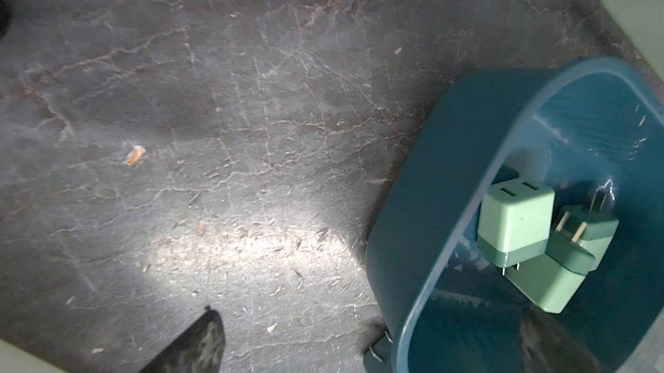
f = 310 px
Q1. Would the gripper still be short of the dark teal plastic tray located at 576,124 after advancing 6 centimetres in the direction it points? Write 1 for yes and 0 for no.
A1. 1

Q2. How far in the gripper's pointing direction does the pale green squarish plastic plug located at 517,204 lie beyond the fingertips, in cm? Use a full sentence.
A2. The approach-axis offset between the TCP and the pale green squarish plastic plug located at 517,204 is 9.3 centimetres.

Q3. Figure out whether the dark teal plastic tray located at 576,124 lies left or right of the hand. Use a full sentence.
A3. To center on the dark teal plastic tray located at 576,124, the arm must translate right.

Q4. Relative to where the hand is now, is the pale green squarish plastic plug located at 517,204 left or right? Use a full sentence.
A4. To center on the pale green squarish plastic plug located at 517,204, the arm must translate right.

